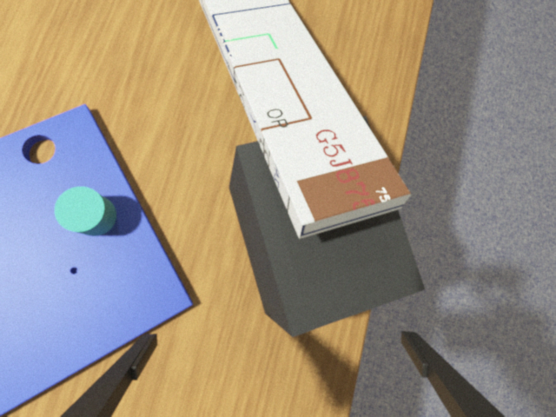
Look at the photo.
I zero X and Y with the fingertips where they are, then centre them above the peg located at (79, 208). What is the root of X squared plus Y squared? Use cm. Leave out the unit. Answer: 10.5
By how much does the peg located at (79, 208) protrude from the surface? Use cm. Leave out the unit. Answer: 2.4
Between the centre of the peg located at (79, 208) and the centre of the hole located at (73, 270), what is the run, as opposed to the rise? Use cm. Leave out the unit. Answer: 3.2
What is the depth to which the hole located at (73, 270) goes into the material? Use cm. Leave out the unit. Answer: 0.4
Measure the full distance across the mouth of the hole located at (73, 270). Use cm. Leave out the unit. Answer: 0.4
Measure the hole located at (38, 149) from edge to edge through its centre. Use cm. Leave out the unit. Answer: 1.8
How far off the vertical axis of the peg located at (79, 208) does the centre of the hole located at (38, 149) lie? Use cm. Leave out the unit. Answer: 5.0
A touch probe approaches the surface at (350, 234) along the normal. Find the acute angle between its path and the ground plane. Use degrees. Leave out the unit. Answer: 90
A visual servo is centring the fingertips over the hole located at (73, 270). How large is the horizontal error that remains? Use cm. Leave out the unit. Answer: 10.1
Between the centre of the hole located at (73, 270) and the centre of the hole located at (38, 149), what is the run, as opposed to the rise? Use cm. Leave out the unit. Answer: 7.3
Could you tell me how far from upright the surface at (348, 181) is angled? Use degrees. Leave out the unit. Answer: 68
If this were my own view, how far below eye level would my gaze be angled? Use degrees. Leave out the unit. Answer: 76
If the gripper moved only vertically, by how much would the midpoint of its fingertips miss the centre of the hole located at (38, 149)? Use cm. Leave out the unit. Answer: 15.3
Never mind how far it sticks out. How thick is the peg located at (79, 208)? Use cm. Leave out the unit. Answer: 2.3
